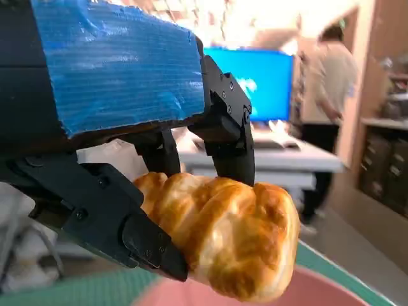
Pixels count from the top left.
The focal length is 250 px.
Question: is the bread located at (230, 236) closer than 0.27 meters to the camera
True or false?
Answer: true

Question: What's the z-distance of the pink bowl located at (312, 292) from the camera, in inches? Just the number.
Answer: 8.9

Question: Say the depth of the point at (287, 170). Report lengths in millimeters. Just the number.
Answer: 1019

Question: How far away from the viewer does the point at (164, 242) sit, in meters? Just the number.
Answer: 0.115

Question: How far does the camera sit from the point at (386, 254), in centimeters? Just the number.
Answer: 162.8

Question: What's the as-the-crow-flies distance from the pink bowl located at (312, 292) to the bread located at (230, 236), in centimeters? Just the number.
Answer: 15.8

